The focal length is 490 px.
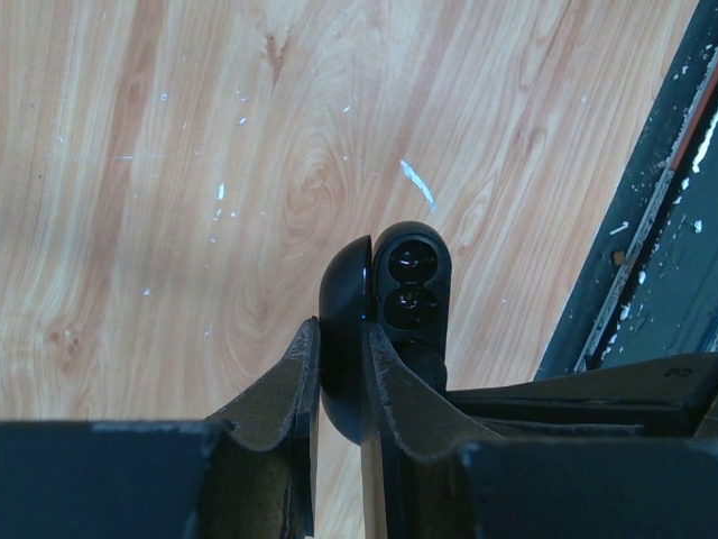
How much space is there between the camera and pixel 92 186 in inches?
9.79

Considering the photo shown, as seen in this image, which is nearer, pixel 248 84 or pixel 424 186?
pixel 248 84

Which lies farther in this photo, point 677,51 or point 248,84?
point 677,51

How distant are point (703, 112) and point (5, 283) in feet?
1.31

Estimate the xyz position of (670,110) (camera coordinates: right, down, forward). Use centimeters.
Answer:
(17.8, -9.1, 28.0)

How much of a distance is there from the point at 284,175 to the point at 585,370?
0.23 meters

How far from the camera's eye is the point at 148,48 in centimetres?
23.6

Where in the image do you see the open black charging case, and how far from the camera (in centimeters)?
(390, 282), 14.2 centimeters

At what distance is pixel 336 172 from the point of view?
0.856 feet

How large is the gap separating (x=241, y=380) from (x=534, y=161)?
0.21 m

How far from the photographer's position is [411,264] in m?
0.14

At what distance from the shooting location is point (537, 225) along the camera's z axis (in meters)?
0.28

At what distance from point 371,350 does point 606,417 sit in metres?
0.06

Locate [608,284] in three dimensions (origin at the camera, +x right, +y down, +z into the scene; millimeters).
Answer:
(159, 10, 312)

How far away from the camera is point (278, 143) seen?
254 mm

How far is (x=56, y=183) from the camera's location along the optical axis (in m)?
0.25

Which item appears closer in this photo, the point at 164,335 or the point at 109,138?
the point at 109,138

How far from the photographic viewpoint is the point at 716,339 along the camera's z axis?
30.8 centimetres
